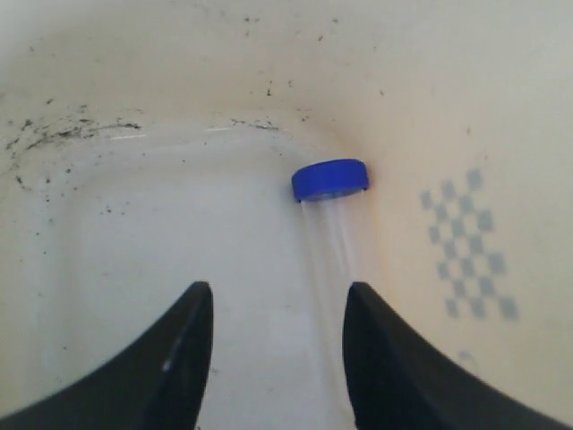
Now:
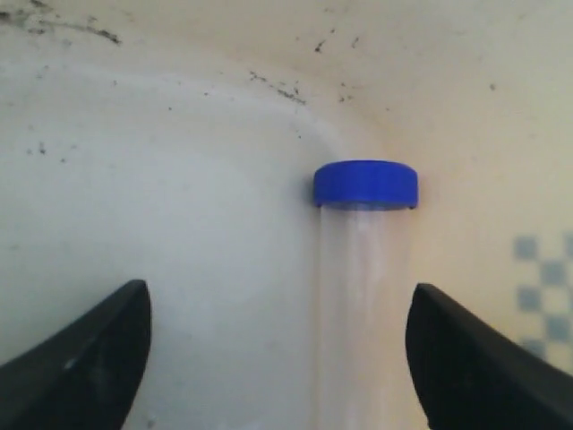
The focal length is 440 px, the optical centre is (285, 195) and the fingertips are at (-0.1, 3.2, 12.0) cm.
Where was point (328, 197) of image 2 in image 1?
[303, 194]
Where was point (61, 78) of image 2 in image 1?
[110, 160]
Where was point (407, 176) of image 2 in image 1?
[356, 167]
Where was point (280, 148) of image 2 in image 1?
[265, 169]
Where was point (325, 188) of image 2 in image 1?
[300, 188]
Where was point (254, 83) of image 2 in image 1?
[237, 126]
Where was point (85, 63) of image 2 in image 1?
[125, 148]
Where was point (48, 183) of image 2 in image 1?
[120, 229]
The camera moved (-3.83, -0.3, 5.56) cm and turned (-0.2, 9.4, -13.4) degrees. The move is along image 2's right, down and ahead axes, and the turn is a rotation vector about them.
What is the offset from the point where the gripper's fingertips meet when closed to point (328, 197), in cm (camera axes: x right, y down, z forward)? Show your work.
In image 1: (303, 194)
Lens distortion: small
Corrected for the turn = (303, 194) rotated by (0.2, -9.4, 13.4) degrees = (231, 188)
Disparity in x = 231 - 328 = -97 px
Pixels from centre = 231 - 285 = -54 px
Depth = (focal length × move right - pixels from centre × move ahead) / disparity = (440 × (-3.83) - (-54) × 5.56) / (-97) = (-1685.2 - (-300.24)) / (-97) = -1384.96 / (-97) = 14.3 cm
Right of the camera = (x - centre x) × depth / focal length = (328 - 285) × 14.3 / 440 = 1.4 cm
Down from the camera = (y - centre y) × depth / focal length = (197 - 195) × 14.3 / 440 = 0.1 cm
Offset = (right, down, depth) - fingertips = (1.4, 0.1, 14.3) - (-0.1, 3.2, 12.0) = (1.5, -3.1, 2.3) cm
Between the fingers? no
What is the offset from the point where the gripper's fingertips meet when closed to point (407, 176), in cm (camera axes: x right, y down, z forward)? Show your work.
In image 1: (356, 167)
Lens distortion: small
Corrected for the turn = (356, 167) rotated by (0.2, -9.4, 13.4) degrees = (289, 175)
Disparity in x = 289 - 407 = -118 px
Pixels from centre = 289 - 285 = 4 px
Depth = (focal length × move right - pixels from centre × move ahead) / disparity = (440 × (-3.83) - 4 × 5.56) / (-118) = (-1685.2 - 22.24) / (-118) = -1707.44 / (-118) = 14.5 cm
Right of the camera = (x - centre x) × depth / focal length = (407 - 285) × 14.5 / 440 = 4.0 cm
Down from the camera = (y - centre y) × depth / focal length = (176 - 195) × 14.5 / 440 = -0.6 cm
Offset = (right, down, depth) - fingertips = (4.0, -0.6, 14.5) - (-0.1, 3.2, 12.0) = (4.1, -3.8, 2.5) cm
Between the fingers? no
